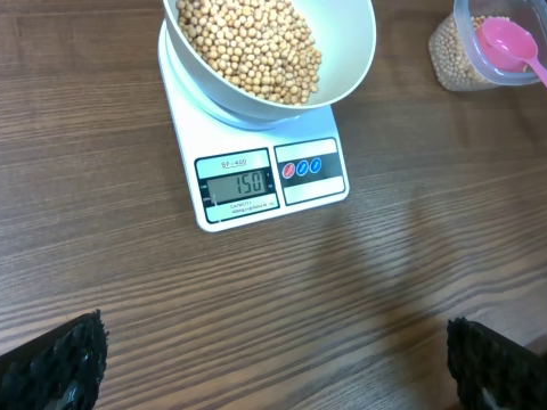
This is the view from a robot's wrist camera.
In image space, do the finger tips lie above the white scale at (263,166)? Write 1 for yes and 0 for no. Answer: 0
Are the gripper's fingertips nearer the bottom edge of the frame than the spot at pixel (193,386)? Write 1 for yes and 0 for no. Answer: 0
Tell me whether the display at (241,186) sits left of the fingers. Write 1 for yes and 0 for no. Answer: 1
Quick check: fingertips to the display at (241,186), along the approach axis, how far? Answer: around 221 millimeters
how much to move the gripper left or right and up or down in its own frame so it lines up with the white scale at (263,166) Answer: 20 millimeters left and 41 millimeters down
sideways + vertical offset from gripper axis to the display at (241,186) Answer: 38 millimeters left and 52 millimeters down
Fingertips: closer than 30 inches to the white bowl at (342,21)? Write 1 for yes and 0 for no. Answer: 1
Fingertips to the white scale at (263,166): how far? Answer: around 241 millimeters
